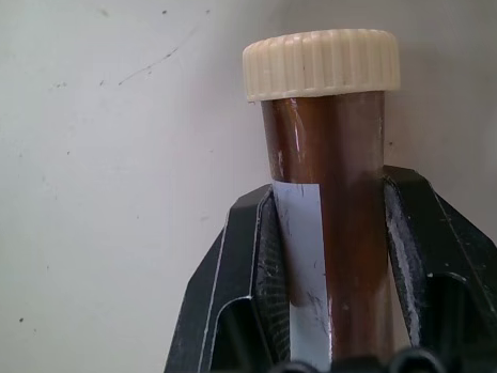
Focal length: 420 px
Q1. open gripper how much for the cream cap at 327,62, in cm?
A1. 1.2 centimeters

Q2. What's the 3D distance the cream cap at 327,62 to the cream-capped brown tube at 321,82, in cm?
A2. 0.4 centimeters

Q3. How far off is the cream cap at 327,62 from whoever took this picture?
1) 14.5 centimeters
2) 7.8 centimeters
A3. 2) 7.8 centimeters

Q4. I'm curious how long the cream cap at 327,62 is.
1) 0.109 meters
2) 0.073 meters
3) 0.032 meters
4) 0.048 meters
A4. 3) 0.032 meters

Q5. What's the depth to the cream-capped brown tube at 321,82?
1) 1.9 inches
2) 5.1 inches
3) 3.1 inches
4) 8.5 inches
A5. 3) 3.1 inches

